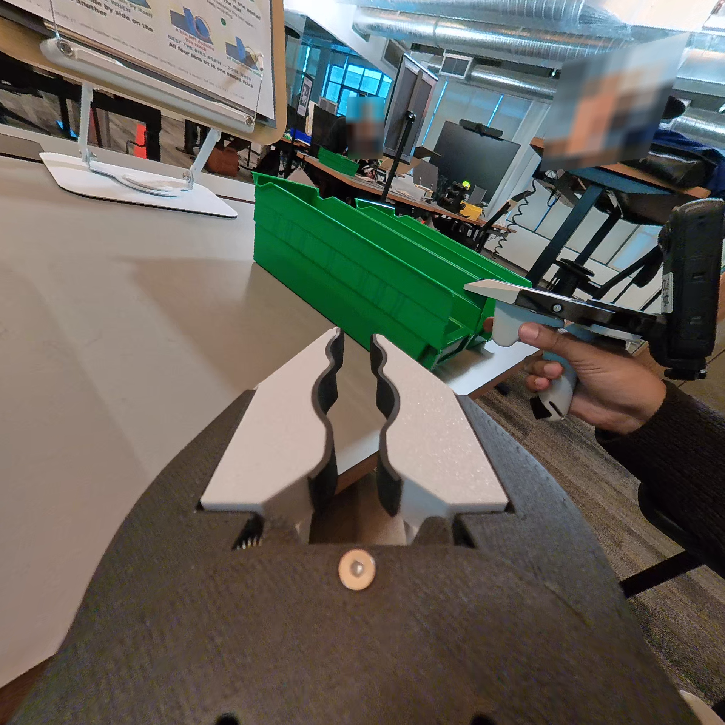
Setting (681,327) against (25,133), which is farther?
(25,133)

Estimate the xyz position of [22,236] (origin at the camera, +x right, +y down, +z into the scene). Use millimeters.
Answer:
(-304, -113, 272)

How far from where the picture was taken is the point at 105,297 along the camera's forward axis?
248 millimetres

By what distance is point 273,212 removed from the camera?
353mm

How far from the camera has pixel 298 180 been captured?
2.619 meters

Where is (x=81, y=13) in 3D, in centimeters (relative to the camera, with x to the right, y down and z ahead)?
(-27.8, -34.6, 30.1)

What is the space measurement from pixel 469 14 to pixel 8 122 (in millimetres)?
5503

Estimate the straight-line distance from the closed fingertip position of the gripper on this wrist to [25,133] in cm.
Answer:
71.2

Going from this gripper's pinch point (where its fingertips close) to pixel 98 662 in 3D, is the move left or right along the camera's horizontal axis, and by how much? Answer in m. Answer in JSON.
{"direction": "left", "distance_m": 0.037}

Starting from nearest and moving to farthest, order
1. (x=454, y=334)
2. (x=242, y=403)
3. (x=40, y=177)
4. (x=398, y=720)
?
(x=398, y=720) < (x=242, y=403) < (x=454, y=334) < (x=40, y=177)

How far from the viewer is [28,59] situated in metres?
0.292

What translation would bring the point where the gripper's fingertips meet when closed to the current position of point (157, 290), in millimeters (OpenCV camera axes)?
(-189, -52, 127)

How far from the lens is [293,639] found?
4.3 centimetres

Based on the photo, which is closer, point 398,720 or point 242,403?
point 398,720

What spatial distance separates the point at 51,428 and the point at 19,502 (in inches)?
1.54

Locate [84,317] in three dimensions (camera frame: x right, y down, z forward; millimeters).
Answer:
(-204, -33, 222)

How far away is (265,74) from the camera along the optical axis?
439 millimetres

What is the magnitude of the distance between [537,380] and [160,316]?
0.350 m

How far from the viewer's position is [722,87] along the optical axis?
333.0cm

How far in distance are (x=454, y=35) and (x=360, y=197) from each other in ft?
15.519

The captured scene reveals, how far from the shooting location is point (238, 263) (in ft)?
1.266

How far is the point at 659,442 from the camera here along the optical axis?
0.866 ft

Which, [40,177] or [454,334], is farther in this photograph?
[40,177]

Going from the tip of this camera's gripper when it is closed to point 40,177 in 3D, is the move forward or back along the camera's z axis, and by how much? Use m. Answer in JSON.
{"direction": "forward", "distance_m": 0.223}

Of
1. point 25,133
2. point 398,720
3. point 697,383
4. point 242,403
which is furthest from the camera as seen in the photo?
point 697,383

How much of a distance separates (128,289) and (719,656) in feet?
6.078

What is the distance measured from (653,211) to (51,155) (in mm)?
2385
